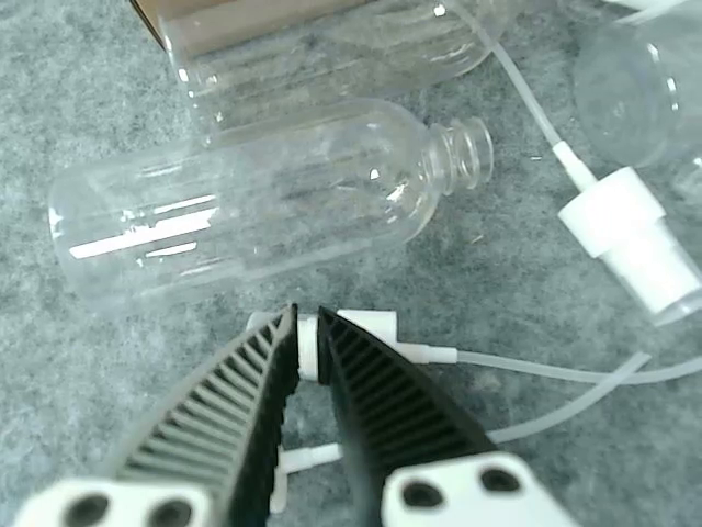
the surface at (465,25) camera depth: 15.2 centimetres
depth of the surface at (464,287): 14.0 centimetres
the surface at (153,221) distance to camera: 15.2 centimetres
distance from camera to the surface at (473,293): 14.0 centimetres
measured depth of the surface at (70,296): 15.1 centimetres
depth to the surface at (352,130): 15.0 centimetres
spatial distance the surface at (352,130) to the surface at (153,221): 6.7 centimetres
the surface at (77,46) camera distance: 16.3 centimetres
